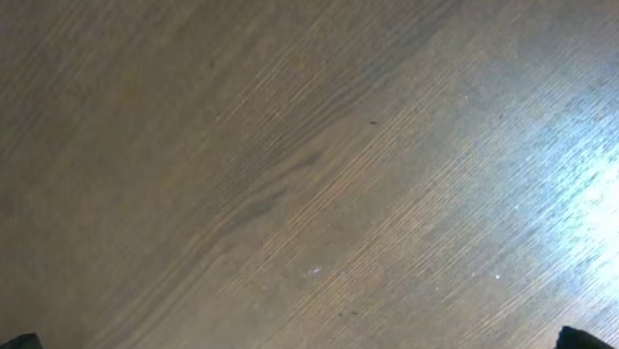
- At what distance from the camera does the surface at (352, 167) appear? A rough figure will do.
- 35 centimeters.
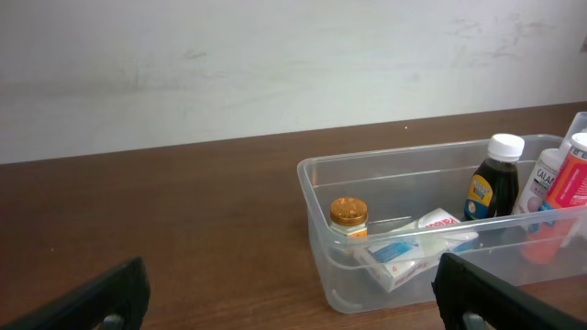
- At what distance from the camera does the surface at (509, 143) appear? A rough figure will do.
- 31 centimeters.
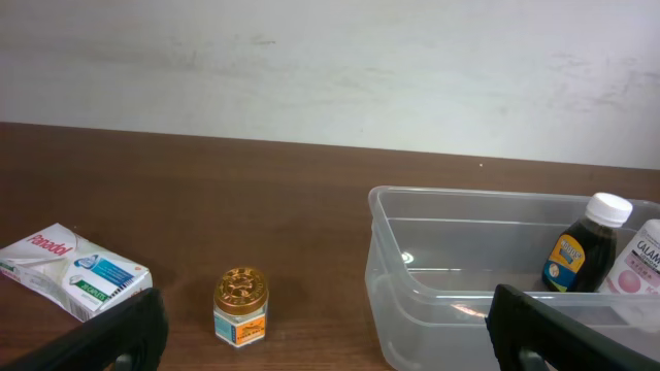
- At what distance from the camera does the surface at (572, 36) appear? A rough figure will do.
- 58 centimeters.
